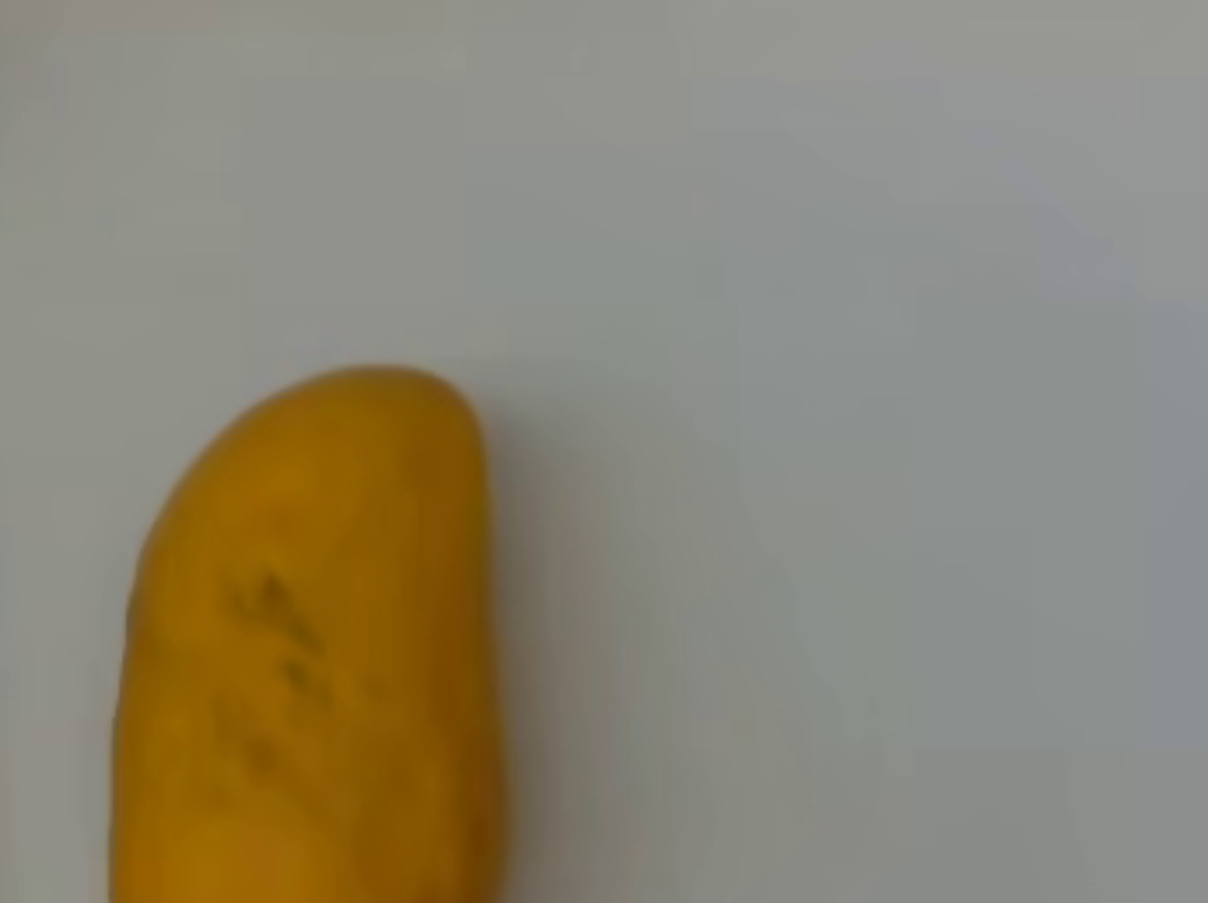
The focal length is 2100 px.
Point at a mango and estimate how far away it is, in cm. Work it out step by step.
Position in the image: (313, 817)
Edges: (113, 752), (502, 752)
Apparent size = 502 - 113 = 389 px
Physical size ≈ 5.9 cm
Depth = focal length * physical size / apparent size = 2100 * 5.9 / 389 = 31.9 cm
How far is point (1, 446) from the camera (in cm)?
37.9
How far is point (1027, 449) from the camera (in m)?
0.38
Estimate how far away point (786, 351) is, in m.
0.38
